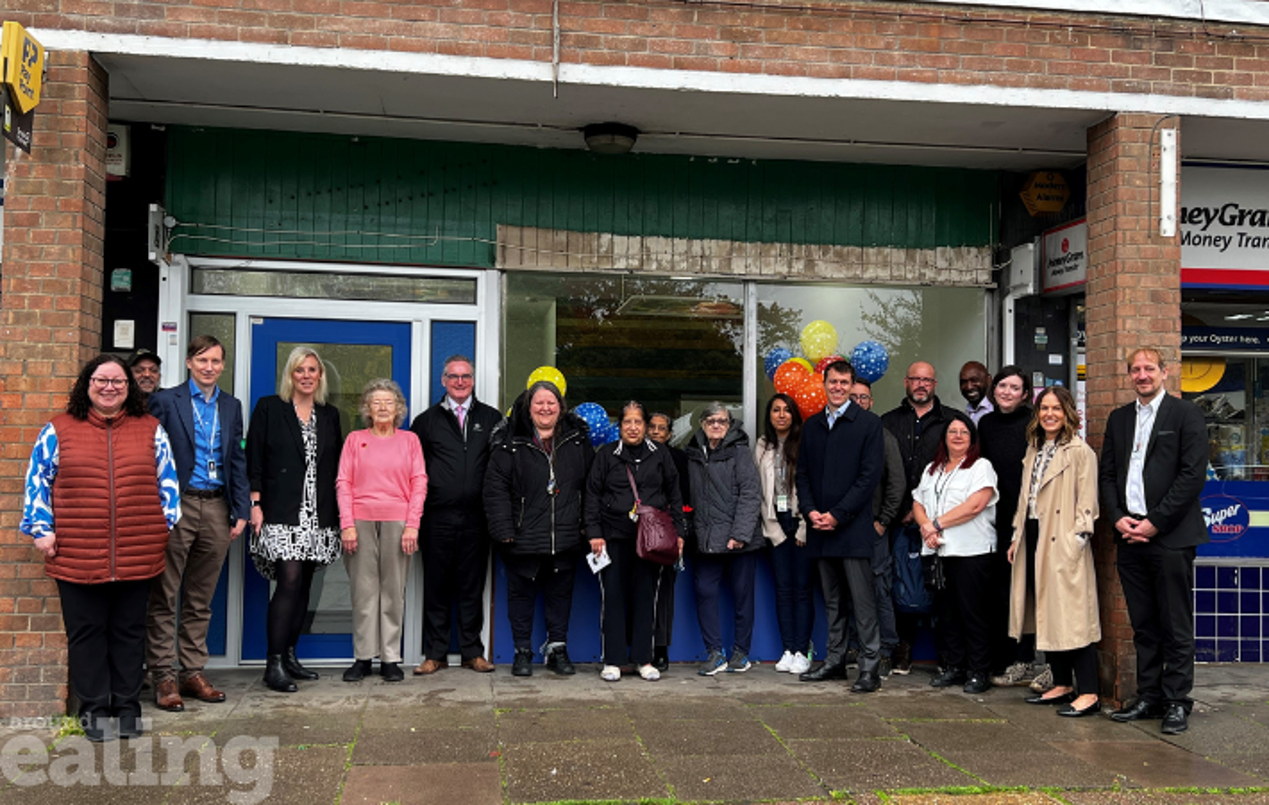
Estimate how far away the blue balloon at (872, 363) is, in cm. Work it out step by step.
Edge pixels: (870, 339), (870, 382)
True size ≈ 31.2 cm
Apparent size = 382 - 339 = 43 px
Focal length ≈ 1040 px
Depth = focal length * true size / apparent size = 1040 * 31.2 / 43 = 754.6 cm
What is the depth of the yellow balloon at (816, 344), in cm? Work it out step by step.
Edge pixels: (815, 320), (815, 363)
True size ≈ 32.5 cm
Apparent size = 363 - 320 = 43 px
Depth = focal length * true size / apparent size = 1040 * 32.5 / 43 = 786.0 cm
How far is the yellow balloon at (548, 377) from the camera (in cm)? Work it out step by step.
Edge pixels: (527, 377), (566, 386)
True size ≈ 27.7 cm
Apparent size = sqrt((566 - 527)^2 + (386 - 377)^2) = 40 px
Depth = focal length * true size / apparent size = 1040 * 27.7 / 40 = 720.2 cm
